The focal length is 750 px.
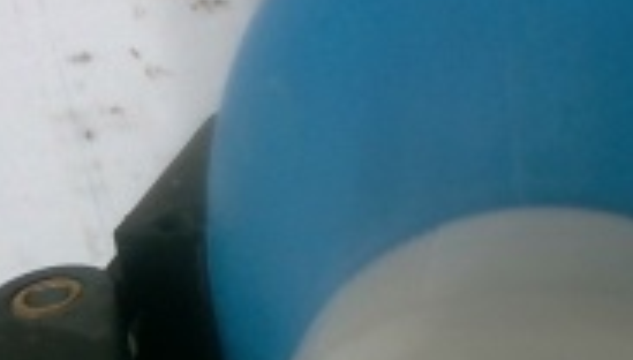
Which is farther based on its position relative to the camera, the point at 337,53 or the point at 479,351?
the point at 337,53

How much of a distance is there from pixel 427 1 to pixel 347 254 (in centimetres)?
2.9

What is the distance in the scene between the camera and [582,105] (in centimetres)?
7.5

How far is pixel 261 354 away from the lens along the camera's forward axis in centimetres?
8.9

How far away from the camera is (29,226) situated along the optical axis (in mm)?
345

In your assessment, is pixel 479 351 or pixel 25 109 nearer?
pixel 479 351

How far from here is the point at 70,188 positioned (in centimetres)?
33.3

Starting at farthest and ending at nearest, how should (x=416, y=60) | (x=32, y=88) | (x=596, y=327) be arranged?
(x=32, y=88), (x=416, y=60), (x=596, y=327)

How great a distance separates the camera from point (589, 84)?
75mm

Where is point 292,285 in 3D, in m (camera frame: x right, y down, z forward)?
(-0.002, 0.011, 0.085)

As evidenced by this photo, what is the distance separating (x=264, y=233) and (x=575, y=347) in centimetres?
4.1

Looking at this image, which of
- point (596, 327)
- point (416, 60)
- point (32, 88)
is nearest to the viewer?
point (596, 327)

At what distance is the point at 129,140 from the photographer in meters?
0.318

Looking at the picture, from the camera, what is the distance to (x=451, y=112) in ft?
0.251

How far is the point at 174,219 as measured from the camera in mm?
97

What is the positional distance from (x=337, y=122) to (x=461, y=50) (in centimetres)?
1.6

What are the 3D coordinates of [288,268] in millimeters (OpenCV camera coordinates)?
(-3, 10, 85)

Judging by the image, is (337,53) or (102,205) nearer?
(337,53)

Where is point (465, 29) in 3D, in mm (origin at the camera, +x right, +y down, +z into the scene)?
(16, -16, 78)

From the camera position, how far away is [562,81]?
0.076 metres

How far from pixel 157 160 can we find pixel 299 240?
24.2cm

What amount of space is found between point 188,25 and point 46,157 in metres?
0.087

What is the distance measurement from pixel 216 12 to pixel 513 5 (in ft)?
0.730
